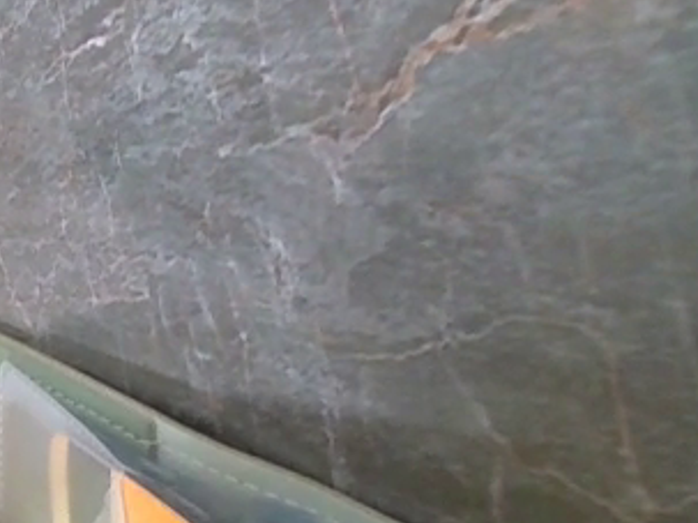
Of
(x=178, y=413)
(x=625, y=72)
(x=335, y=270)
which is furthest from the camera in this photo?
(x=178, y=413)

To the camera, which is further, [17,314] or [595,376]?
[17,314]

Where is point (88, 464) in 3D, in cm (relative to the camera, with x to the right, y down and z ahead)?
(-3.7, 2.9, 12.4)

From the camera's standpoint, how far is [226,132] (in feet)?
0.35

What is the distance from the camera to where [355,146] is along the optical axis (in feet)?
0.31

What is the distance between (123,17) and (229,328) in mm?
41

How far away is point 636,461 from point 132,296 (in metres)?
0.07

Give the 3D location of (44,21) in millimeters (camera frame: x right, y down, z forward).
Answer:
(-42, -33, 123)

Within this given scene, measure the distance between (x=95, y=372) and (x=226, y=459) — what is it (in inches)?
1.21

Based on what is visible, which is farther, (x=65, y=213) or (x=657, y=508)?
(x=65, y=213)

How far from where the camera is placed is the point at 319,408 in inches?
4.11

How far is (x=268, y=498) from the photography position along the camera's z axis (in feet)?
0.35

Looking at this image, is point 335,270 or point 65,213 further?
point 65,213

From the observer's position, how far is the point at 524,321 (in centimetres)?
8.6

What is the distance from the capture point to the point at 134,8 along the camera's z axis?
0.365 feet

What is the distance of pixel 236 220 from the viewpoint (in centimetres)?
10.7

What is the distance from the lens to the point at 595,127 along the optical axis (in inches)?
3.12

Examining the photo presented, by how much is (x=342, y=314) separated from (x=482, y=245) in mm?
19

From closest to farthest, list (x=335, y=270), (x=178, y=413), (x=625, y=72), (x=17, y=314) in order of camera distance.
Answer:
1. (x=625, y=72)
2. (x=335, y=270)
3. (x=178, y=413)
4. (x=17, y=314)

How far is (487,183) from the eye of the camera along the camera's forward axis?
8.6cm

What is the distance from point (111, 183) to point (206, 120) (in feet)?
0.07

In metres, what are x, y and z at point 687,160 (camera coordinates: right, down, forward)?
(0.027, -0.008, 0.075)
